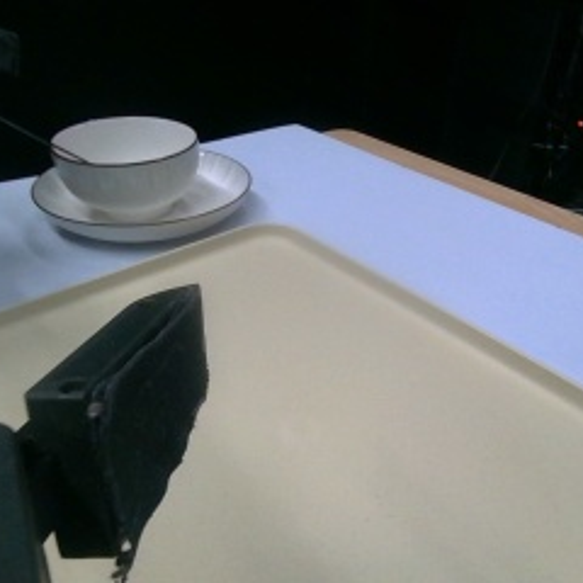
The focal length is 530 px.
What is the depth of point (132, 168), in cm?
39.1
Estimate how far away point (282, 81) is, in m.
1.127
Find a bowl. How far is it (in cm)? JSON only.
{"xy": [132, 144], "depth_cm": 47.6}
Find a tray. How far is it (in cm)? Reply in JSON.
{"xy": [399, 457], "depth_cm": 26.8}
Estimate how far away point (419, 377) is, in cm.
31.9
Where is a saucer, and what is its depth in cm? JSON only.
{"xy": [210, 200], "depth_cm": 47.9}
